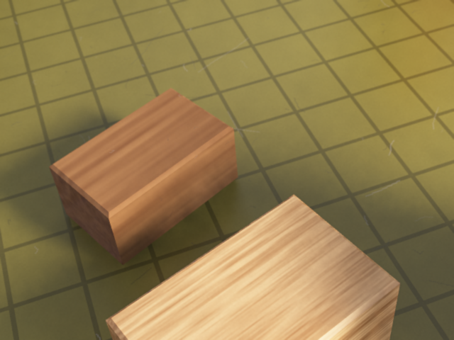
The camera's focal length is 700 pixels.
1. Taking depth into account, what's the distance between the block at (146, 173) and pixel (122, 263)?
1.4 in
2. Taking depth into account, what's the distance between pixel (267, 321) and pixel (246, 270)?
0.7 in
3. Taking depth into account, what's the distance between pixel (109, 180) and pixel (165, 99)?
1.8 in
4. Taking depth into account, what's the distance between pixel (283, 30) and pixel (154, 226)?
5.5 in
5. Give me the depth of the block at (146, 173).
It's 9.7 in away.
6. Which of the two, pixel (154, 226) or pixel (246, 270), is further from the camera?
That's pixel (154, 226).
7. Depth to pixel (267, 321), please.
Around 7.1 in.
